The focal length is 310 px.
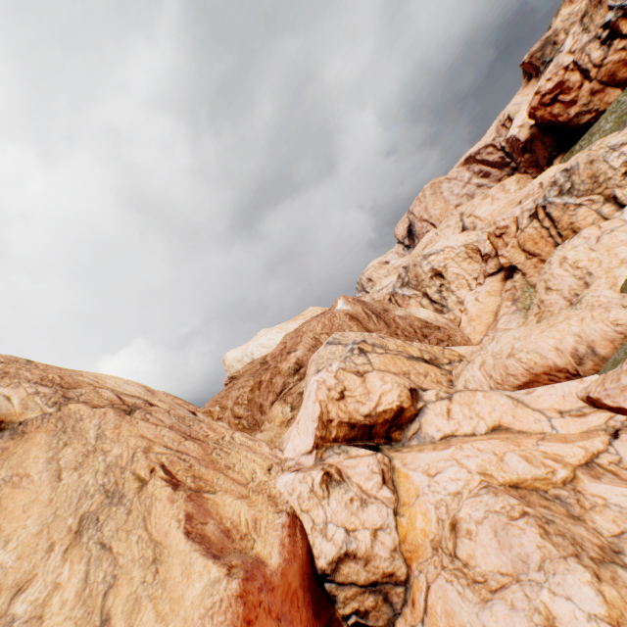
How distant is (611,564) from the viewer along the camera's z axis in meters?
6.17

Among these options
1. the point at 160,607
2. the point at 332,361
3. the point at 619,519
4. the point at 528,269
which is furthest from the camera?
the point at 528,269

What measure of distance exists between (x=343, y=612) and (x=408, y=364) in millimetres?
9790

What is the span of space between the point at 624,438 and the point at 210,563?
11.0m

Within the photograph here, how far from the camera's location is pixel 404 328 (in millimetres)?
24484

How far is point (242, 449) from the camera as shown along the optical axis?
1377cm

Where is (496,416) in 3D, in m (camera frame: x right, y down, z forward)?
(6.71, 3.80, 11.52)

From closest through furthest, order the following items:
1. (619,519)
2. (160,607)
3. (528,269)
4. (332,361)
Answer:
(160,607) < (619,519) < (332,361) < (528,269)

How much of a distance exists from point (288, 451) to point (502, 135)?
92.8 metres

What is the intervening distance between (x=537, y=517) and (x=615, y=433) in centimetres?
391

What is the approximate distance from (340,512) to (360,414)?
3.59 m

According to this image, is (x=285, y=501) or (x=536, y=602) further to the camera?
(x=285, y=501)

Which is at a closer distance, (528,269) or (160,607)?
(160,607)

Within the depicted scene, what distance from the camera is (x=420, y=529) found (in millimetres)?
8938

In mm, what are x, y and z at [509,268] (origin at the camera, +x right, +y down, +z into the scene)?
(19159, -4348, 30578)

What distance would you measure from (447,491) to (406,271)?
157 ft

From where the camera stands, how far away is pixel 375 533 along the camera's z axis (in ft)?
31.9

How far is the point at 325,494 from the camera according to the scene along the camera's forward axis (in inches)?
425

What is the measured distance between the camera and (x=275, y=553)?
852 centimetres

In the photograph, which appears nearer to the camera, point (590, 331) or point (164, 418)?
point (590, 331)

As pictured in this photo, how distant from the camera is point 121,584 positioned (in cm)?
655

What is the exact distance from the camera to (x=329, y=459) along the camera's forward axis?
39.9 feet

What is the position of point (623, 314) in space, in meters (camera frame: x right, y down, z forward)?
(10.05, 0.05, 10.16)
